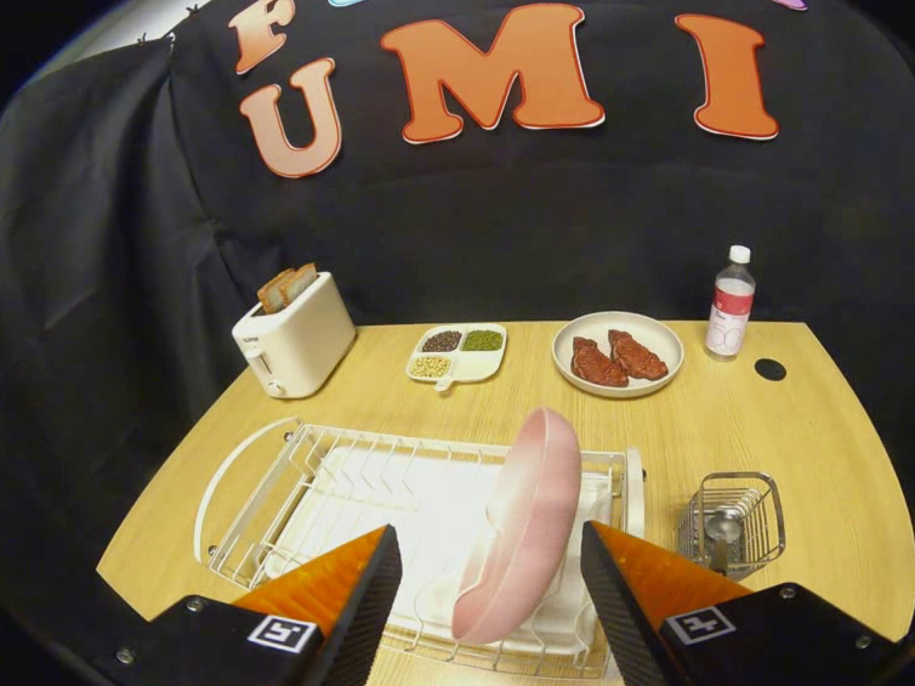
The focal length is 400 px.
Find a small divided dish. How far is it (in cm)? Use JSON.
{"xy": [469, 363], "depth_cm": 60.7}
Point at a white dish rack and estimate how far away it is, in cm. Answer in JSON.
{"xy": [351, 478], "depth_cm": 44.5}
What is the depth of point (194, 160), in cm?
65.6
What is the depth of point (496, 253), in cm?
68.6
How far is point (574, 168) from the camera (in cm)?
54.5
